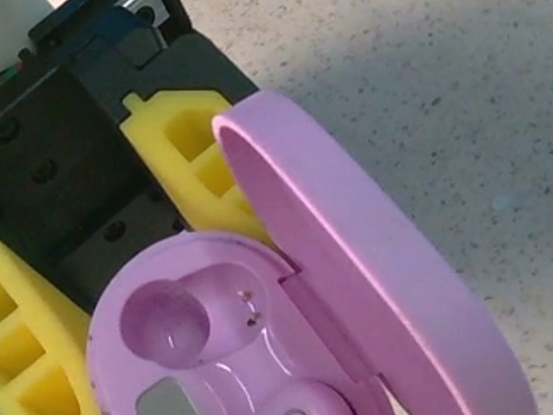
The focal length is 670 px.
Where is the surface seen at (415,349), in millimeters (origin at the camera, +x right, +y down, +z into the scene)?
(16, 17, 79)

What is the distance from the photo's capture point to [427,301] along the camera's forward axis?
2.99 inches

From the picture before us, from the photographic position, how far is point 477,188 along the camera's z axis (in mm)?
318

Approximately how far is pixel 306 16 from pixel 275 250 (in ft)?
1.01

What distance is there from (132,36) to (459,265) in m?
0.21

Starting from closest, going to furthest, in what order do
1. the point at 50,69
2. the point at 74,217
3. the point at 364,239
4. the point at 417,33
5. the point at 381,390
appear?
the point at 364,239
the point at 381,390
the point at 50,69
the point at 74,217
the point at 417,33

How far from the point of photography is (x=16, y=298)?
0.12 meters

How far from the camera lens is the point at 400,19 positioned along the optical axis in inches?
14.74

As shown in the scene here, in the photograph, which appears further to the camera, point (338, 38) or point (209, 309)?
point (338, 38)

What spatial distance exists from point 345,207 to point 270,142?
0.01 metres

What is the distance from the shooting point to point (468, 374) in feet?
0.25

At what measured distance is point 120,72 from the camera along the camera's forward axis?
0.14 m

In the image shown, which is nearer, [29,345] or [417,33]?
[29,345]

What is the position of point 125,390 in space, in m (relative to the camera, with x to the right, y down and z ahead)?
(-0.025, 0.030, 0.107)

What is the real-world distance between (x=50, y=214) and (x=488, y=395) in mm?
116

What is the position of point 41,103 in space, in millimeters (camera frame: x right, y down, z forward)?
(-51, -22, 140)

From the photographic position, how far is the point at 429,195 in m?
0.33

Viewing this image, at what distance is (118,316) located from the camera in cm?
11.2

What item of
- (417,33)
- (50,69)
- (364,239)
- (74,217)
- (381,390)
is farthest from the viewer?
(417,33)

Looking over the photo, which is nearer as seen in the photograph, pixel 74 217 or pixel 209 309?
pixel 209 309

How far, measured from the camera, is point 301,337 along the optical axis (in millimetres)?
106

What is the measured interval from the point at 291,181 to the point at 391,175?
26.4 cm

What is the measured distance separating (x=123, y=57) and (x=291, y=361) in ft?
0.24
